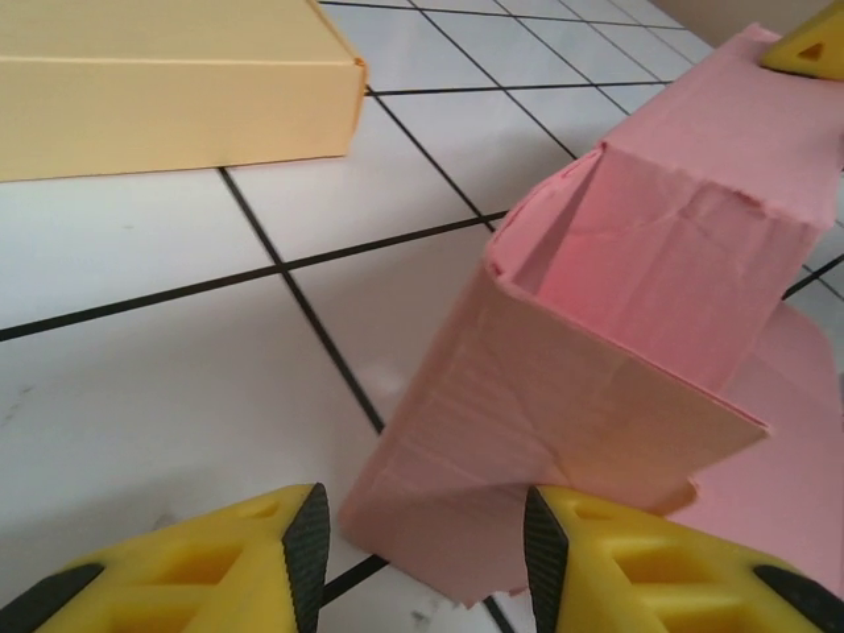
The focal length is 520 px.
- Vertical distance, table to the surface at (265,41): 42 millimetres
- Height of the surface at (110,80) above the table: 35 millimetres
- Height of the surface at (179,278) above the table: 0 millimetres
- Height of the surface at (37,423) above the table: 0 millimetres
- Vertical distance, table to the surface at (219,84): 35 millimetres
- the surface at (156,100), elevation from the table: 29 millimetres
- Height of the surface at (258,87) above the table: 33 millimetres
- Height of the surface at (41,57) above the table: 41 millimetres
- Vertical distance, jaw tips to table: 50 millimetres
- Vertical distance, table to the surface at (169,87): 33 millimetres
